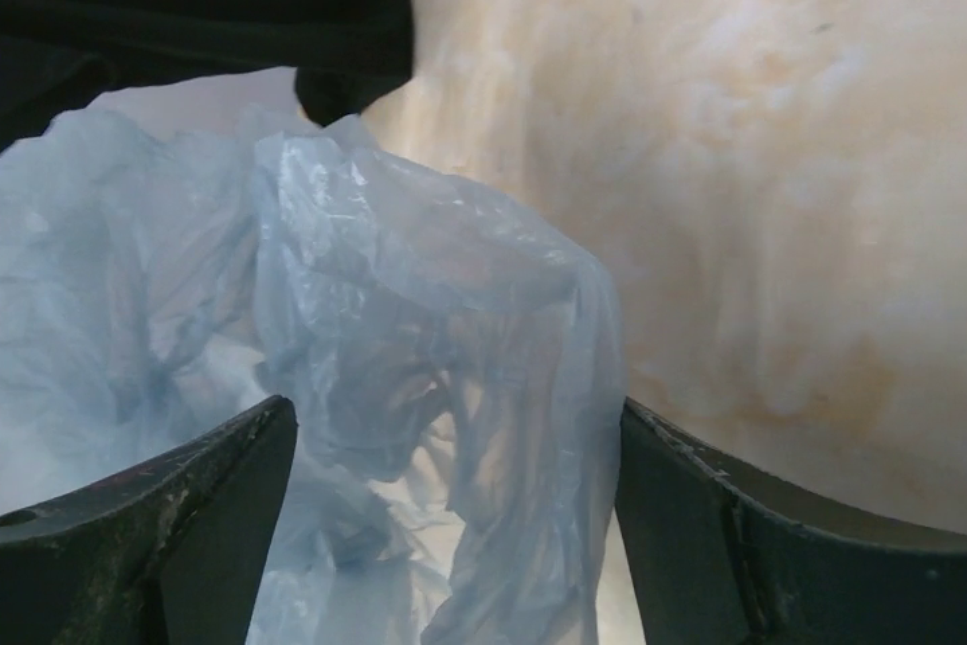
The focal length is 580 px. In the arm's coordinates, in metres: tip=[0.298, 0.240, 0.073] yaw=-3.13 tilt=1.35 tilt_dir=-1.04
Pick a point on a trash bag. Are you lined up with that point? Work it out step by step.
Trash bag: at (431, 350)
Spot straight below the gripper: (455, 406)
Error right in the picture ≈ -0.003 m
Error up in the picture ≈ 0.015 m
Picture right, in the arm's axes = (cos(yaw), sin(yaw)) = (cos(-3.13), sin(-3.13)) = (-1.000, -0.012)
Picture up, in the arm's axes = (-sin(yaw), cos(yaw)) = (0.012, -1.000)
Move = error right × picture right + error up × picture up = -0.003 × (-1.000, -0.012) + 0.015 × (0.012, -1.000) = (0.003, -0.015) m
Goal = tip + move = (0.298, 0.240) + (0.003, -0.015) = (0.301, 0.225) m
Length of the move = √(0.003² + (-0.015)²) = 0.015 m
Lined up (within 0.02 m)? 0.015 < 0.02, so yes
